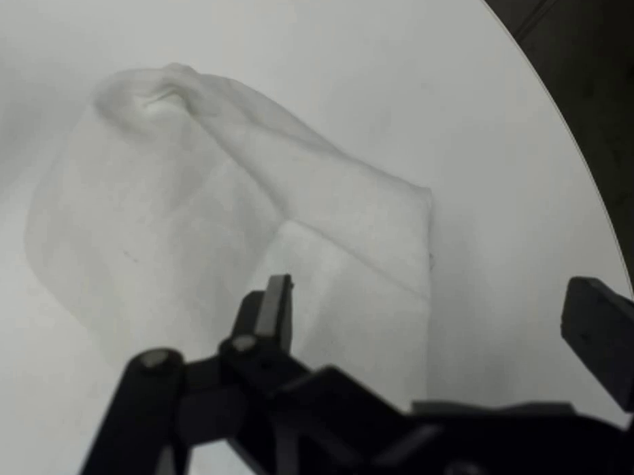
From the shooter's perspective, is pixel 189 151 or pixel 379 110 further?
pixel 379 110

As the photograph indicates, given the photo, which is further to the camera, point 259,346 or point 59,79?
point 59,79

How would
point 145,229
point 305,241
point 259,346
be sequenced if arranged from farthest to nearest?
point 305,241
point 145,229
point 259,346

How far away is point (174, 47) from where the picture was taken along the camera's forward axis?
0.312m

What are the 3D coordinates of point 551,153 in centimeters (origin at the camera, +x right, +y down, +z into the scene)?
(14.7, -5.2, 30.8)

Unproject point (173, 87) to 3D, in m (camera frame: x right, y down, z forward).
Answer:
(-0.070, -0.073, 0.246)

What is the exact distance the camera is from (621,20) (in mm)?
1145

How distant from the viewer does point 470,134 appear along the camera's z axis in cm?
31.0

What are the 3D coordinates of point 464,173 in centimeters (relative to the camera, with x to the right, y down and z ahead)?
(9.2, -4.0, 31.0)

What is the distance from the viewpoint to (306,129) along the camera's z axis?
12.11 inches

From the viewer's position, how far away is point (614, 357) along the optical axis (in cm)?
13.2

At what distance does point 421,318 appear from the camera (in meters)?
0.262

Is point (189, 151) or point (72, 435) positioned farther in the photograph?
point (72, 435)

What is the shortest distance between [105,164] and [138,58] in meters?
0.114

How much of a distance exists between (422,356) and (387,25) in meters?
0.202

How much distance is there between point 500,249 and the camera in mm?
309

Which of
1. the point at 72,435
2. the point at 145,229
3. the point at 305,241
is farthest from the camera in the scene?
the point at 72,435

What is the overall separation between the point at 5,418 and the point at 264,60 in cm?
26.9

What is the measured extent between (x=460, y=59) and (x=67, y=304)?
26.9cm

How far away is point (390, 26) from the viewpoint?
1.020 feet

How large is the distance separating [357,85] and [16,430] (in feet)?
0.970

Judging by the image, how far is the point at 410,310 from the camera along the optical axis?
262 mm

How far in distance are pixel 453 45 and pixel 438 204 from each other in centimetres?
10.0
